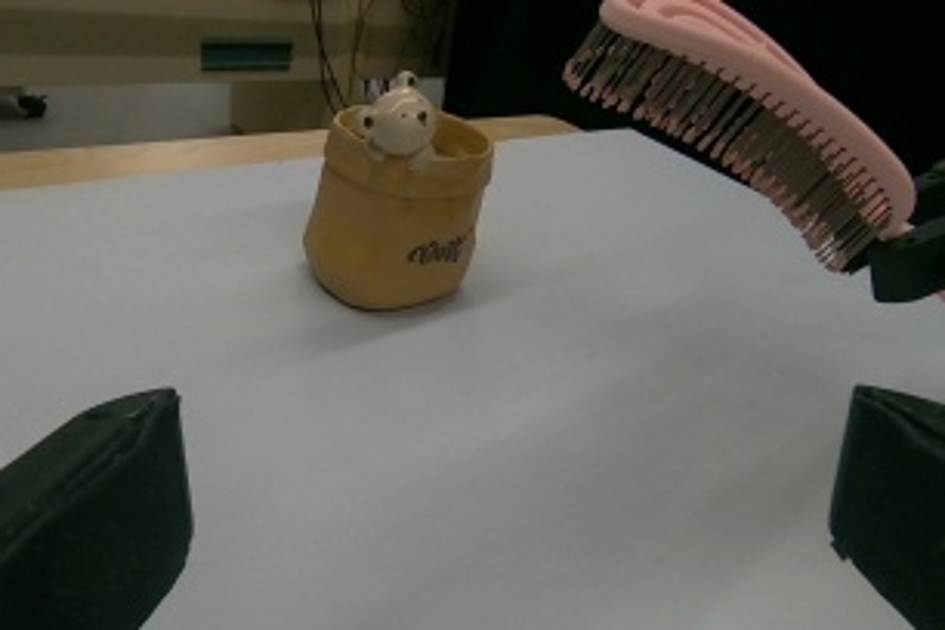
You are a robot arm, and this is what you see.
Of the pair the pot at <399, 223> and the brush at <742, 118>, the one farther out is the pot.
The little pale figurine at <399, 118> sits twenty-six centimetres from the camera.
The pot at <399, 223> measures seven centimetres across.
